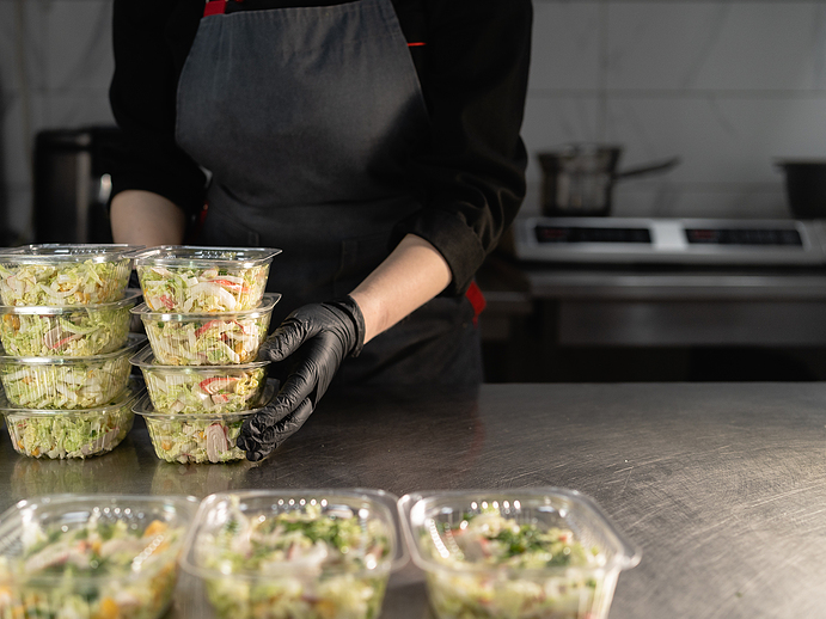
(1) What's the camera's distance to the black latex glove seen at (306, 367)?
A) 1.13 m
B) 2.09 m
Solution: A
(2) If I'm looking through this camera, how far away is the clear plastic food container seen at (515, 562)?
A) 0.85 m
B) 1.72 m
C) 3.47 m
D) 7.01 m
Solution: A
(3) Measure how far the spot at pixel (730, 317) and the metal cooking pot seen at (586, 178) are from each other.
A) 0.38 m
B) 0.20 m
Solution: A
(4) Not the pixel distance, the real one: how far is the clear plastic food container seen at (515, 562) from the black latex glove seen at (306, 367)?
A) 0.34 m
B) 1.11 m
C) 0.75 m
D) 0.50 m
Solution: A
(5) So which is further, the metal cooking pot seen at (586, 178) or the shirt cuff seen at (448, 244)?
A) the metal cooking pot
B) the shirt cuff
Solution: A
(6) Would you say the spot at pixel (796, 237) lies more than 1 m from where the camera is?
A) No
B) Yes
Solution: B
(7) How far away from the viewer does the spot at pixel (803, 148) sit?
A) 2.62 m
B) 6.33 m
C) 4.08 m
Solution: A
